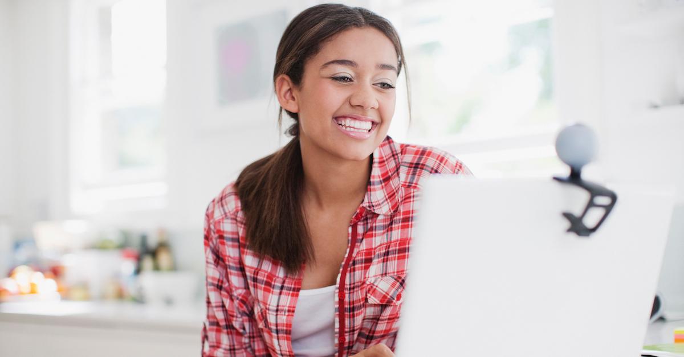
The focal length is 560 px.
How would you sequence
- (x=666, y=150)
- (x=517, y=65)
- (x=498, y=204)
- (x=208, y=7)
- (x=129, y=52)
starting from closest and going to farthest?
1. (x=498, y=204)
2. (x=666, y=150)
3. (x=517, y=65)
4. (x=208, y=7)
5. (x=129, y=52)

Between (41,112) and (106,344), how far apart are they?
192cm

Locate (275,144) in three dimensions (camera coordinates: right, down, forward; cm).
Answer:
(-30, -15, 246)

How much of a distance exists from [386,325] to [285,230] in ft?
1.03

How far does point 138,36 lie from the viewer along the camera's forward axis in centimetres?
331

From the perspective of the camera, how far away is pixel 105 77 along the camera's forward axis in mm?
3363

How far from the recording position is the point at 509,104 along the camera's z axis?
2.19 m

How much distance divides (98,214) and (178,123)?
2.82ft

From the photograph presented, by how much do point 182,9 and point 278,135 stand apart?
3.05 feet

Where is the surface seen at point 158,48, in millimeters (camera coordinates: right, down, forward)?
(-1070, -759, 3264)

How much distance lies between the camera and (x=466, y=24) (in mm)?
2178

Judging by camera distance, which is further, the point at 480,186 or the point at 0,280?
the point at 0,280

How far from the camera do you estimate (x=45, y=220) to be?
11.5ft

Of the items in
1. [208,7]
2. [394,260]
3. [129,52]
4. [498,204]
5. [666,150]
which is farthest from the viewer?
[129,52]

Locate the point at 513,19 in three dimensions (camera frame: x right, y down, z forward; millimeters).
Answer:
(632, -587, 2064)

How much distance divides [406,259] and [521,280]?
0.71 metres

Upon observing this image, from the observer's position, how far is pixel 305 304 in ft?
4.11

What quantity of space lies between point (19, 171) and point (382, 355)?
3.50 meters

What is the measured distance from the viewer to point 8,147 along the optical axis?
3.67m

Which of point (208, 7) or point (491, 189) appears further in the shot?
point (208, 7)

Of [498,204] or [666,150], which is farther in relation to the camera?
[666,150]

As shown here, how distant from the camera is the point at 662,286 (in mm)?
1561

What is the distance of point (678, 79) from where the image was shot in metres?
1.58
